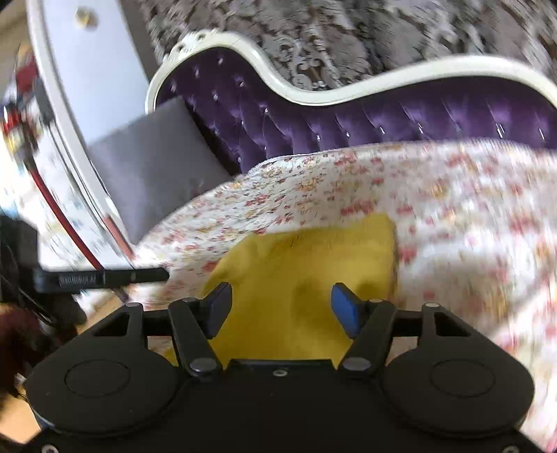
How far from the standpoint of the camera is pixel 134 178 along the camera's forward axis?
61.8 cm

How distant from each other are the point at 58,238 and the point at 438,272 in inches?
56.95

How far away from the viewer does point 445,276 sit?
8.80 inches

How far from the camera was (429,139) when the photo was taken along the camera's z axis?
0.454 meters

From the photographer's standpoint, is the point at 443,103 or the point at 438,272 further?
the point at 443,103

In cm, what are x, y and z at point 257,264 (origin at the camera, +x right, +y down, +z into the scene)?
(-3.0, 4.2, 30.8)

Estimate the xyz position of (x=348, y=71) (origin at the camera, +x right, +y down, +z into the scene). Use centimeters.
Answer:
(16.3, -38.5, 54.3)

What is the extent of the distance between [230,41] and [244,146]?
1.182 feet

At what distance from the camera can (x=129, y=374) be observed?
0.146 feet

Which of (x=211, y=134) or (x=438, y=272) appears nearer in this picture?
(x=438, y=272)

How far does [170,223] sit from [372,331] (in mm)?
664

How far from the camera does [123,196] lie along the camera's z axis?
24.22 inches

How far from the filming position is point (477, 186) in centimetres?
29.9

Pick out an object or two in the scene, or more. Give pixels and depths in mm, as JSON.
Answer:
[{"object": "grey pillow", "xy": [150, 171], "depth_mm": 636}, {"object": "yellow garment", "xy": [303, 279], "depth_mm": 256}, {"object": "tufted purple headboard", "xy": [383, 115], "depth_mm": 507}]

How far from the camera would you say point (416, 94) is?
17.05 inches

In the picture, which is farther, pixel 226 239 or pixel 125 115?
pixel 125 115

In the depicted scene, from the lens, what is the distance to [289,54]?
23.11 inches

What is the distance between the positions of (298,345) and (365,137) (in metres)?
0.516
